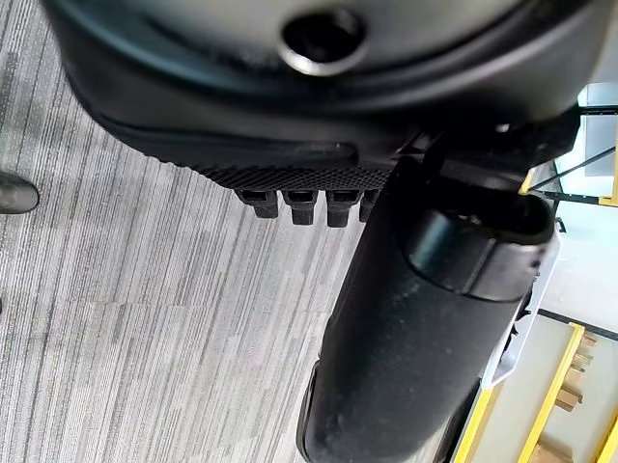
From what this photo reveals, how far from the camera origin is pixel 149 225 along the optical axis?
22.04 inches

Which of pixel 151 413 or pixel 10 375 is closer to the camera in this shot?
pixel 10 375

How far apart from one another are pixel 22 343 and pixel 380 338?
2.282ft

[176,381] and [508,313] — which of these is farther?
[176,381]

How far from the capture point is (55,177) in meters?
0.459

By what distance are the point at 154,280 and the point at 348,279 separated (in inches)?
24.66

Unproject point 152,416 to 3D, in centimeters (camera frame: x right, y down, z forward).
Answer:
(-40.9, 41.0, 69.5)

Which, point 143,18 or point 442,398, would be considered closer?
point 143,18

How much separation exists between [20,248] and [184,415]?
542mm

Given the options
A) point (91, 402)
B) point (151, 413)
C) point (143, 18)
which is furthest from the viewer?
point (151, 413)

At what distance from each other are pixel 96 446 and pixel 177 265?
1.427 feet

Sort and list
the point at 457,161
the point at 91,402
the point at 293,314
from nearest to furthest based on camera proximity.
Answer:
the point at 457,161 < the point at 91,402 < the point at 293,314

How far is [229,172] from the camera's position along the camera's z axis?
0.093m

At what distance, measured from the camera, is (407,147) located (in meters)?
0.065

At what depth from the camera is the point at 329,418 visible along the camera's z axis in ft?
0.303

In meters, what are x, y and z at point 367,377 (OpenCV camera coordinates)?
(0.012, 0.038, 0.083)

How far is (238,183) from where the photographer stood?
0.343 feet

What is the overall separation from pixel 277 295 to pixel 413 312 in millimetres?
787

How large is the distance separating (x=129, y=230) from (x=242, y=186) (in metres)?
0.546

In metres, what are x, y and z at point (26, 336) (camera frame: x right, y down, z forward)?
(-0.514, 0.159, 0.497)

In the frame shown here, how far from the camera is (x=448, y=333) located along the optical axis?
0.071 meters

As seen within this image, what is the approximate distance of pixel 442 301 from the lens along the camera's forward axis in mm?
68

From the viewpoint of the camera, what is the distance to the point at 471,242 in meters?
0.062
